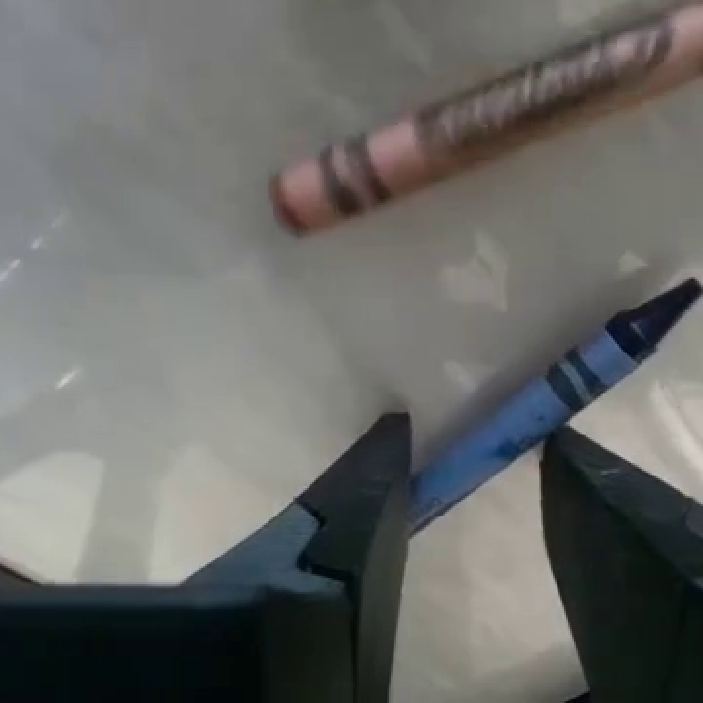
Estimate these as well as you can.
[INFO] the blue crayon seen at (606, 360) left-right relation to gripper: Right.
